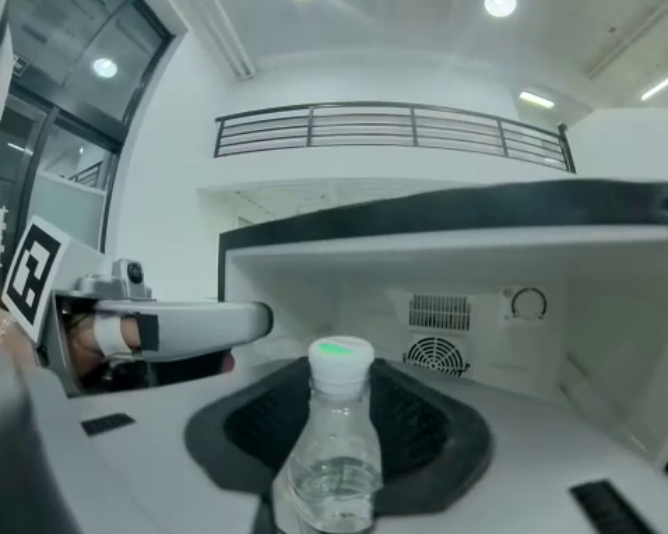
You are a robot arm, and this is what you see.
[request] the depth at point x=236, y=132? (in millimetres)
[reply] 2899 mm
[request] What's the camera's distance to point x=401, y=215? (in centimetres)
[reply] 11 cm
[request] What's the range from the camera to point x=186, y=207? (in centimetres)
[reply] 264 cm
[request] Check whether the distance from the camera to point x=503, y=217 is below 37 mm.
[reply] No
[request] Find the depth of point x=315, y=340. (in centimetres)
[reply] 33 cm
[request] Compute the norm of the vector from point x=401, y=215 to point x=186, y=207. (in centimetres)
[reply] 343 cm
